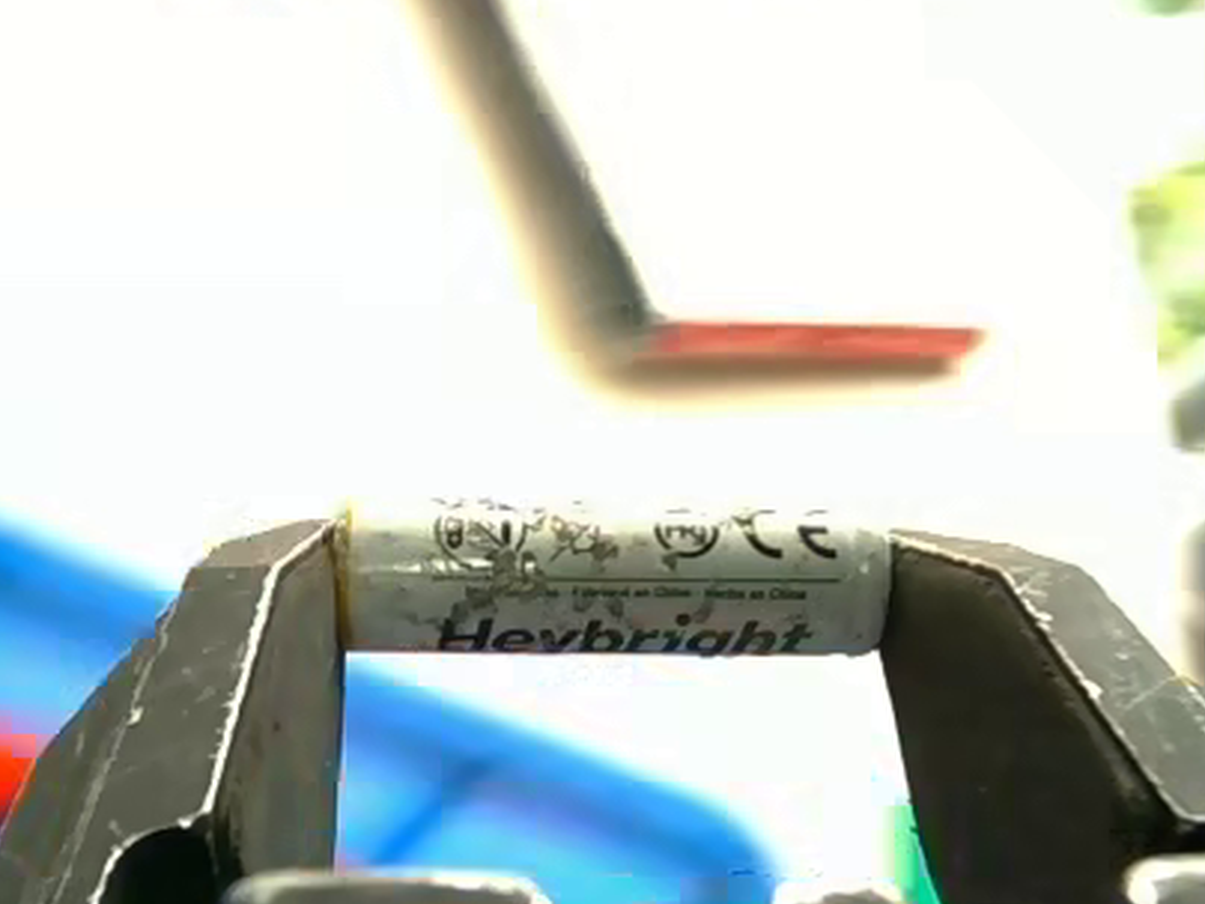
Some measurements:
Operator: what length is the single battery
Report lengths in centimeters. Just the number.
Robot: 4.8
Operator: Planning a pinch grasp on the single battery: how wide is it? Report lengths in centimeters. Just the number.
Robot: 1.3
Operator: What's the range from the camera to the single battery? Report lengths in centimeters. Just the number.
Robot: 10.5
